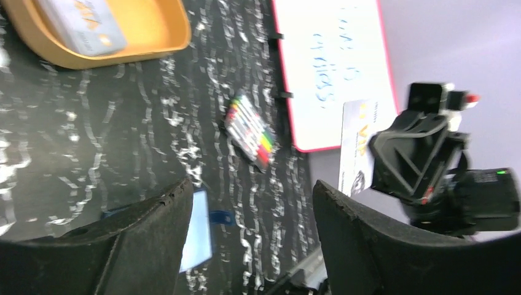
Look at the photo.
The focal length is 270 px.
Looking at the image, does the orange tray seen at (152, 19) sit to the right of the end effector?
no

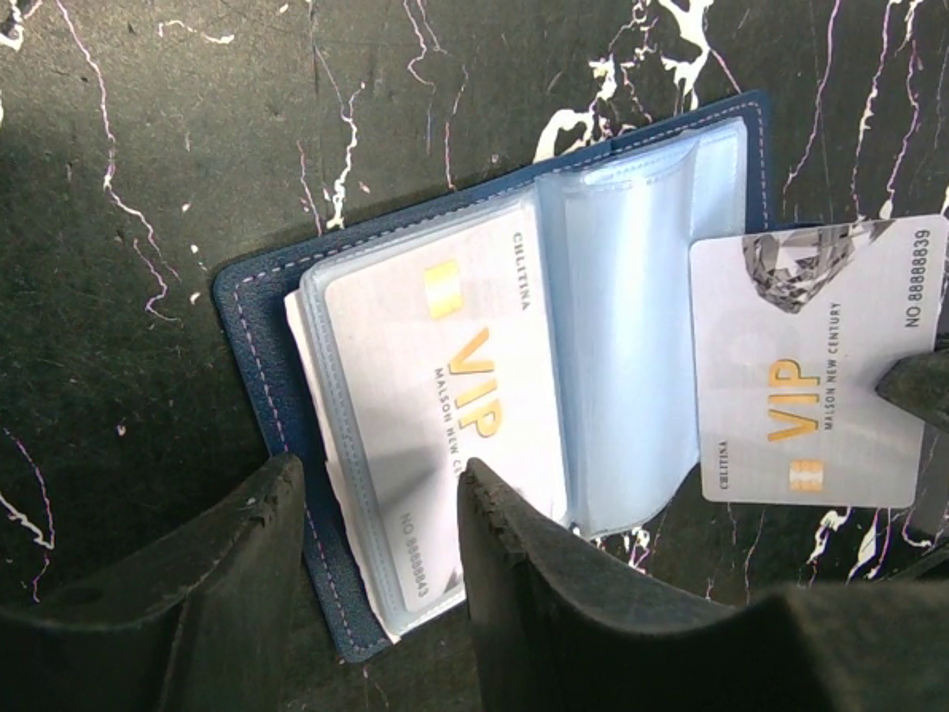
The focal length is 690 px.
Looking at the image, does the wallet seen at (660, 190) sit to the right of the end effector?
yes

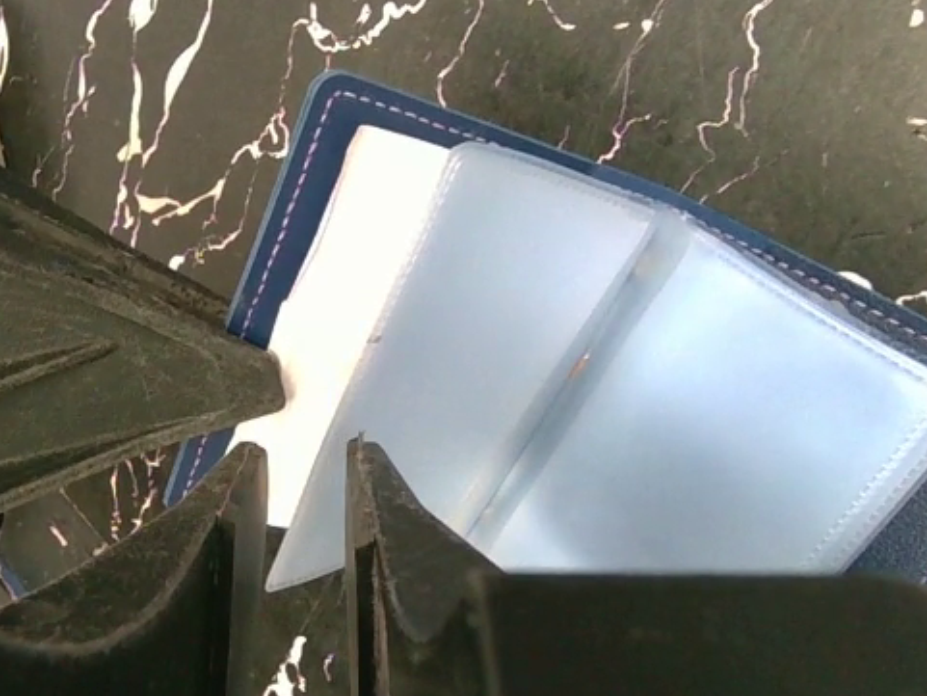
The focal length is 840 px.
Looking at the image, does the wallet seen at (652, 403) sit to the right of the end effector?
yes

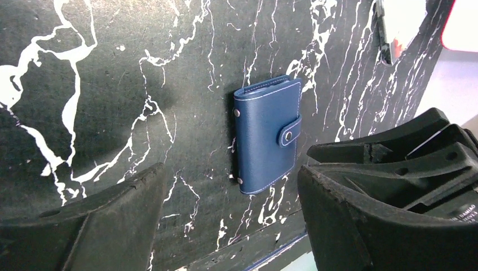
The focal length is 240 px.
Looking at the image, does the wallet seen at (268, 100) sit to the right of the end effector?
yes

